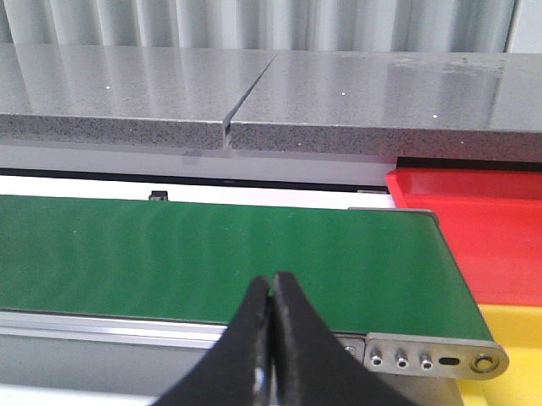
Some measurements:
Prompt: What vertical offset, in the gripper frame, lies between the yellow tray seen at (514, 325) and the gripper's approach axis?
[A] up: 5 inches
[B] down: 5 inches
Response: B

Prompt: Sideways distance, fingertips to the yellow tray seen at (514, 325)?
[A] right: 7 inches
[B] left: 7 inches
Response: A

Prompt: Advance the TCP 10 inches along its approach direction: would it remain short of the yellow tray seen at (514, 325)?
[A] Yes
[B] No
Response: B

